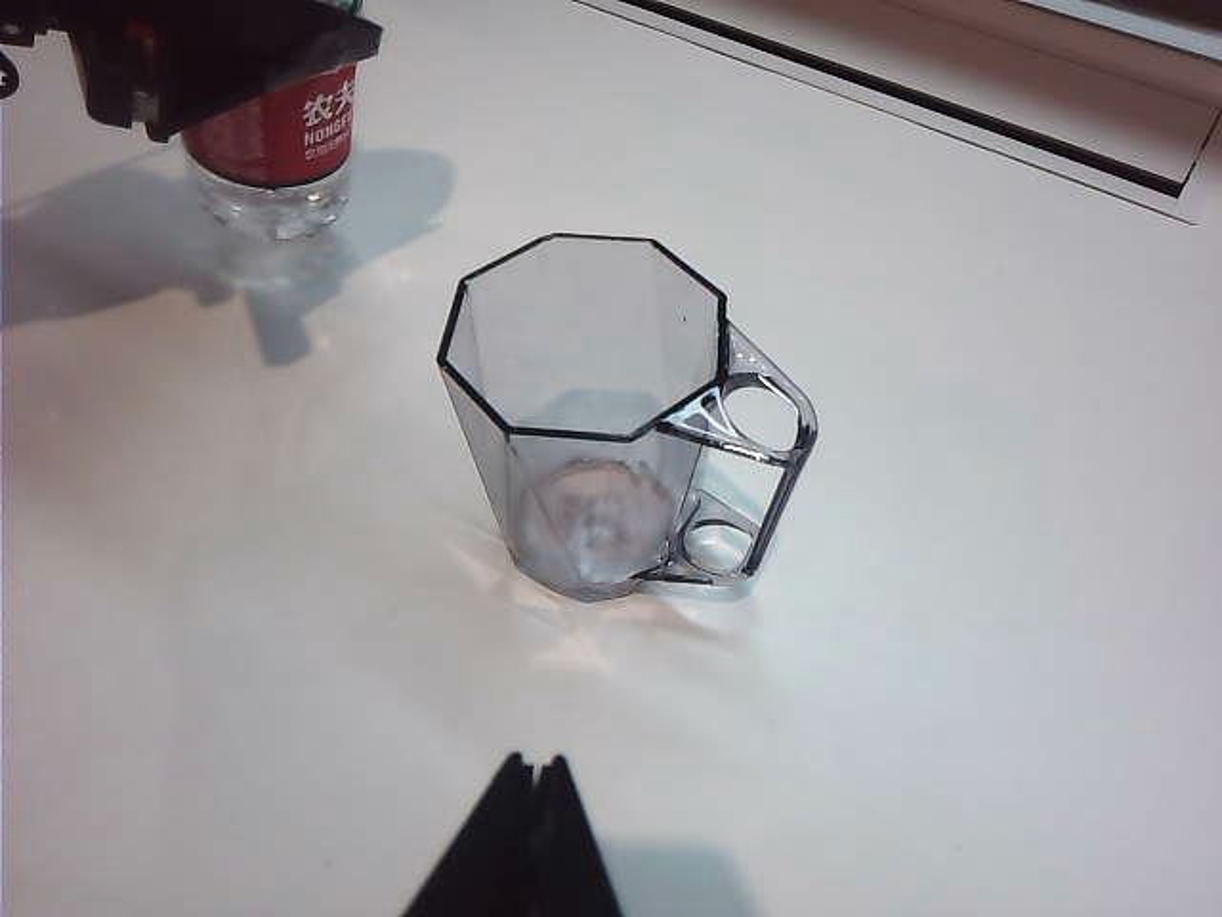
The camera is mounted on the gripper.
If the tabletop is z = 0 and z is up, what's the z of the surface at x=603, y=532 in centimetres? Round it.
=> 5 cm.
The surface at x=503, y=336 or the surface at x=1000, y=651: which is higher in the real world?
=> The surface at x=503, y=336.
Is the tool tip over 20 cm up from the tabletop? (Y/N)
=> N.
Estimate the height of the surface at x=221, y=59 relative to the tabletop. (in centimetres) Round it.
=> 12 cm.
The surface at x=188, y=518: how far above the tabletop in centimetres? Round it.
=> 0 cm.
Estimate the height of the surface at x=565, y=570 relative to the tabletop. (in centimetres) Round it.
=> 2 cm.
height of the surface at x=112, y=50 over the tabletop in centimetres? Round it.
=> 13 cm.
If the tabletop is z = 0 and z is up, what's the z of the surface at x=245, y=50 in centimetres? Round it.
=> 12 cm.
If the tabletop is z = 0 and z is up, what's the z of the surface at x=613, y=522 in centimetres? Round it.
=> 5 cm.
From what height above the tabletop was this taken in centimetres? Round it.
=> 27 cm.
